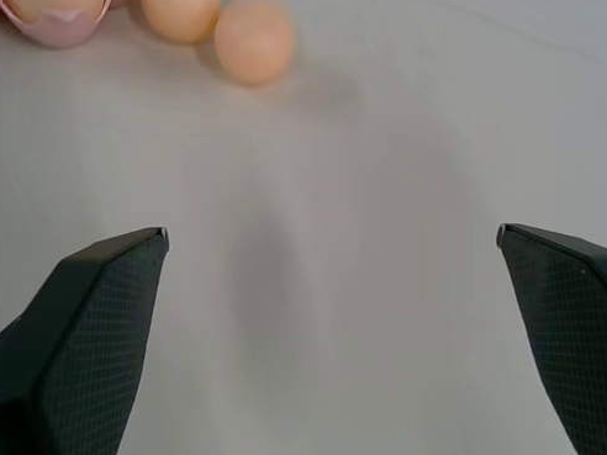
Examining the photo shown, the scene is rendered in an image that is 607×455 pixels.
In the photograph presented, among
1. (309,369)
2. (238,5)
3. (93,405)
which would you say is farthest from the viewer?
(238,5)

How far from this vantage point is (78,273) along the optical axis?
0.241ft

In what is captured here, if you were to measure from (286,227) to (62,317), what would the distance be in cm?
13.3

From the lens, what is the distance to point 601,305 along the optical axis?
0.069 meters

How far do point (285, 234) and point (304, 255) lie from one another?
12 mm

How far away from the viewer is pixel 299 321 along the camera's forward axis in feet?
0.560

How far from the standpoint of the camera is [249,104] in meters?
0.236

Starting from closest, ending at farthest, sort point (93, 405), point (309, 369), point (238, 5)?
point (93, 405) < point (309, 369) < point (238, 5)

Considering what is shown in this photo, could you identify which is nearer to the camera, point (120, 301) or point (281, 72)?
point (120, 301)

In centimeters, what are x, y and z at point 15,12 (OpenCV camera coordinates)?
(-12.6, -9.4, 20.9)

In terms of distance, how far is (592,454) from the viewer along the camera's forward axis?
0.234ft

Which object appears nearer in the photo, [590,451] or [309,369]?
[590,451]

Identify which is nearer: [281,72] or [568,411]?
[568,411]

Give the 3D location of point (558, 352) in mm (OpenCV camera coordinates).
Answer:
(43, 21, 81)

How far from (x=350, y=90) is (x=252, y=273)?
125 mm

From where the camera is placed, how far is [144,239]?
0.311ft

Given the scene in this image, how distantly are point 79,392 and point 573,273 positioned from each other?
0.074 metres

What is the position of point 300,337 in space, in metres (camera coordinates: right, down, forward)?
(-0.001, 0.037, 0.167)

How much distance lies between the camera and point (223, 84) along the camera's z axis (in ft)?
0.795

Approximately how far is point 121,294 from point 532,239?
0.073 meters

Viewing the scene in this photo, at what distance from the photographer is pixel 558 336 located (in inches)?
3.19

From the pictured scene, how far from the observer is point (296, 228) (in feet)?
0.638
